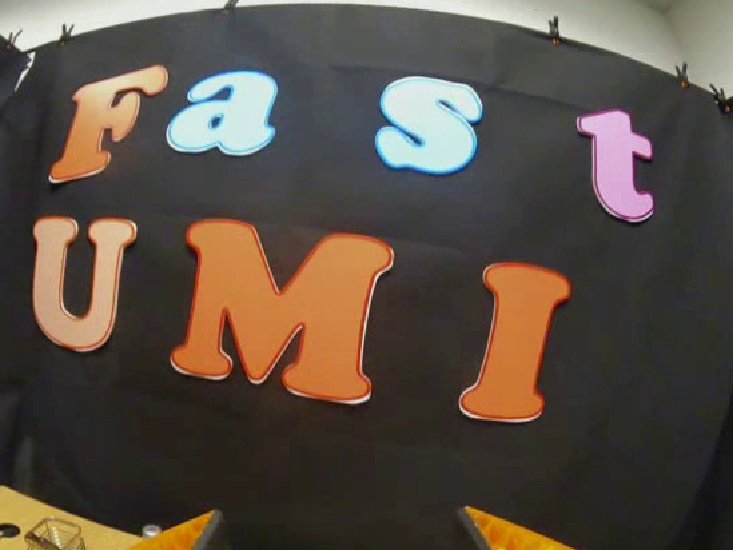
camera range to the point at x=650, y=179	66.7 centimetres.
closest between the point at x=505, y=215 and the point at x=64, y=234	The point at x=505, y=215.
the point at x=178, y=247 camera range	73.4 centimetres.
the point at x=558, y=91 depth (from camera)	69.7 centimetres.
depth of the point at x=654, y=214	66.0 centimetres.
